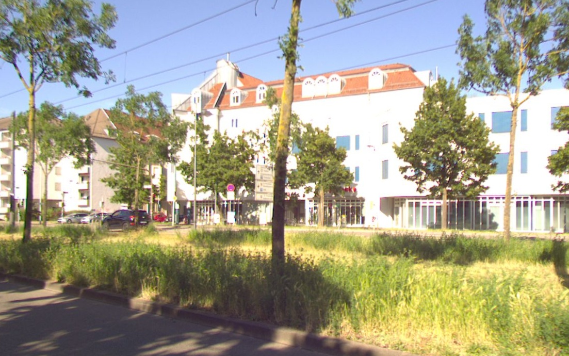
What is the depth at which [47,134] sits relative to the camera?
3361cm

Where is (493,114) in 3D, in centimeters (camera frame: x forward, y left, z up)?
(4159, -1725, 503)

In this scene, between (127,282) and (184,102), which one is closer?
(127,282)

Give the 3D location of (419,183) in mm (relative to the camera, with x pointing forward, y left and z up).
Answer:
(36237, -9673, -366)

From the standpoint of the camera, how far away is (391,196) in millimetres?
45974

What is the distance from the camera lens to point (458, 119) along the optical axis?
31.5 meters

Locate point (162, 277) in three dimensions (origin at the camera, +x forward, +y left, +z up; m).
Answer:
(8.33, 1.94, -1.56)

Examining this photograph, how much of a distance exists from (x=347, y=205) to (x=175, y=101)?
27.1m

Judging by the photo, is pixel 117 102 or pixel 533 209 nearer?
pixel 117 102

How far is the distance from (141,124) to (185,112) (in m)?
38.1

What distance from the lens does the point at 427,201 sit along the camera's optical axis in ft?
146

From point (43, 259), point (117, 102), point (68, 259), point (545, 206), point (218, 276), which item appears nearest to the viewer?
point (218, 276)

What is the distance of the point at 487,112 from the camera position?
41.8 metres

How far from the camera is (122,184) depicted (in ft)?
180

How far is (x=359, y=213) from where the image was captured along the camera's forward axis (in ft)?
176

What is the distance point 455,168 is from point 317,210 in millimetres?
19811

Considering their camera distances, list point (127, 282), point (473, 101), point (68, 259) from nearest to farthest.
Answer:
point (127, 282), point (68, 259), point (473, 101)

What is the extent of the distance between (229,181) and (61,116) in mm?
15861

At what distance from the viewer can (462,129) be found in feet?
104

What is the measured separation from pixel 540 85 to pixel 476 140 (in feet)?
61.1

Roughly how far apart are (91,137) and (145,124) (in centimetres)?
846

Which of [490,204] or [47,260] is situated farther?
[490,204]

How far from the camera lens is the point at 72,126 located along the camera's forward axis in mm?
33910
